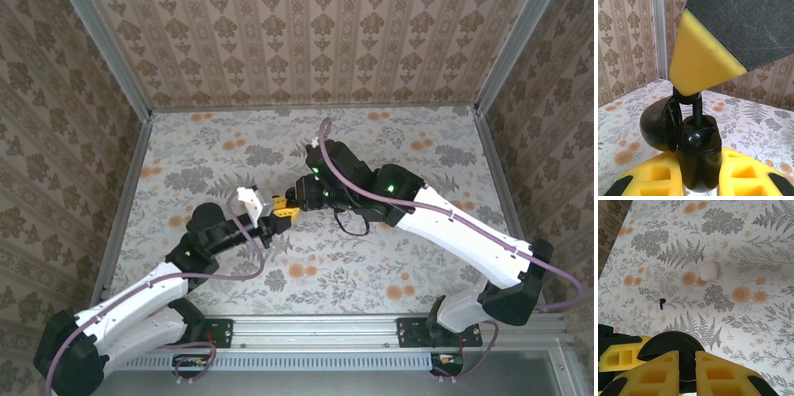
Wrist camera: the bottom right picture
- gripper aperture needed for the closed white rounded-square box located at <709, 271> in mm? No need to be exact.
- 46 mm
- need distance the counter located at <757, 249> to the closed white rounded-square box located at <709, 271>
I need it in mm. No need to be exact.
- 129 mm
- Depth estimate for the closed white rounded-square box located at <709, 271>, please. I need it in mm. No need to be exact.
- 403 mm
